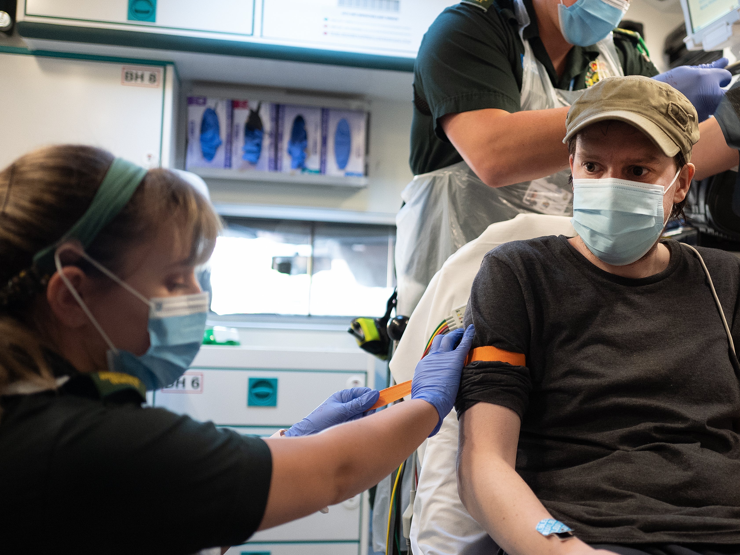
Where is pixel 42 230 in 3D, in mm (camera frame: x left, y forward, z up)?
(382, 976, 54)

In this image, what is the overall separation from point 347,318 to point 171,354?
10.2 ft

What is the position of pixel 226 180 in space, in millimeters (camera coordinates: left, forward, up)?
(729, 4196, 498)

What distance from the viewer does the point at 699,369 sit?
4.46ft

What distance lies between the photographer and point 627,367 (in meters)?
1.35

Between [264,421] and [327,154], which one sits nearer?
[264,421]

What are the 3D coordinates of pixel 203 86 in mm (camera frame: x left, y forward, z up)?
(834, 4134, 964)

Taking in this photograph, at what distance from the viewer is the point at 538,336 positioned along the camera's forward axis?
4.66ft

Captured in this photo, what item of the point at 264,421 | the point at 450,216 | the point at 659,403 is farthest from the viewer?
the point at 264,421

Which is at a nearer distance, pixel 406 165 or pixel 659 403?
pixel 659 403

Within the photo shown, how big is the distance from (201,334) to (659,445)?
76 centimetres

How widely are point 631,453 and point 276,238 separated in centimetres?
310

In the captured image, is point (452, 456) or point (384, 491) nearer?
point (452, 456)

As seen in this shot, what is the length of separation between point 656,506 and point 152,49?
10.4ft

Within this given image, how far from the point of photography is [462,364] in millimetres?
1385

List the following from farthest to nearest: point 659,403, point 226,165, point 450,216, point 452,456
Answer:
point 226,165 > point 450,216 > point 452,456 > point 659,403

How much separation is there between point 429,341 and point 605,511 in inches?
19.9

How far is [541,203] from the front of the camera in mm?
2060

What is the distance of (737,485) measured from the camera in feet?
4.18

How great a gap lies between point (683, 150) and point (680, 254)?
209 millimetres

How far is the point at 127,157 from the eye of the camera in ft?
12.7

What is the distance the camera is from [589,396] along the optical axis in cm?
134

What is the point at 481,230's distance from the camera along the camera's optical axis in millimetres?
2041
